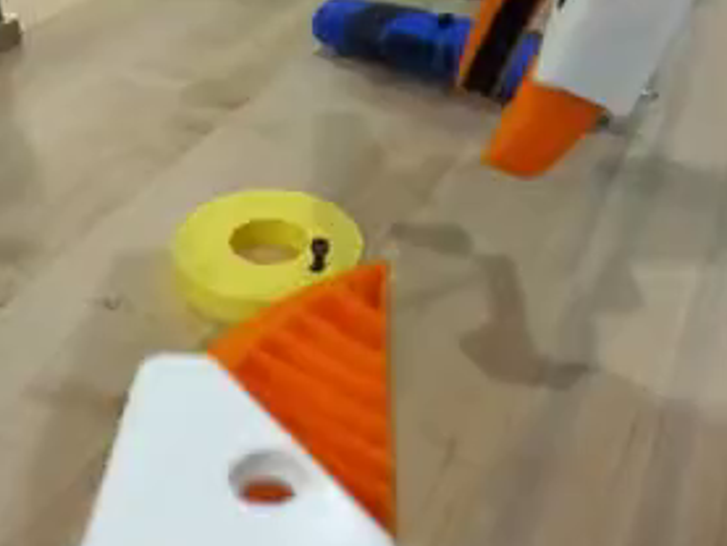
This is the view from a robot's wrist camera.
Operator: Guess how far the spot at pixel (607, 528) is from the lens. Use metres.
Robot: I'd estimate 0.350 m.
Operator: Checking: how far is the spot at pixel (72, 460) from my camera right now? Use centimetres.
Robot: 36.6 cm, roughly.
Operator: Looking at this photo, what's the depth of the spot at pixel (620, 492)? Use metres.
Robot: 0.363 m or so.
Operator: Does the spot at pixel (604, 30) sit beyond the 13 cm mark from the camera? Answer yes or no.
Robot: yes
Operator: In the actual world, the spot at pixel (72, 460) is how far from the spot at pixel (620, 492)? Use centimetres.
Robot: Around 20.8 cm, point to point.
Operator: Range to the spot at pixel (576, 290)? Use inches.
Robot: It's roughly 18.1 in from the lens.
